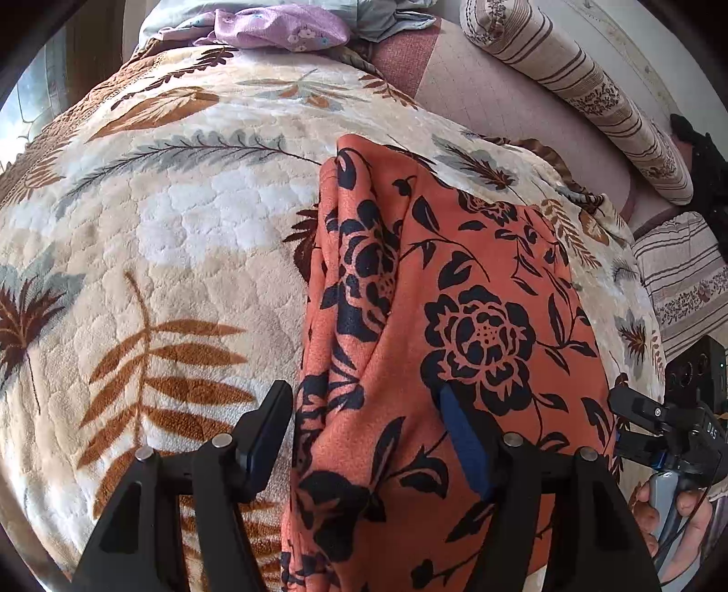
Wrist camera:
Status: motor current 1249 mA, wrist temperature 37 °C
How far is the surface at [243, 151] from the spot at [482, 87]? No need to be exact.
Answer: About 457 millimeters.
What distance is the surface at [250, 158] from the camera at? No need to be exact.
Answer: About 194 millimeters.
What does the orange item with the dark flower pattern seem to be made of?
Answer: Soft fabric
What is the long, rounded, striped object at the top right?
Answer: It is a bolster cushion.
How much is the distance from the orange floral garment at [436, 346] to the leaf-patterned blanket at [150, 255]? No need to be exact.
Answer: About 169 millimeters.
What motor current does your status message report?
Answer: 1249 mA
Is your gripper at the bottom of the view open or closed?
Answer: Open
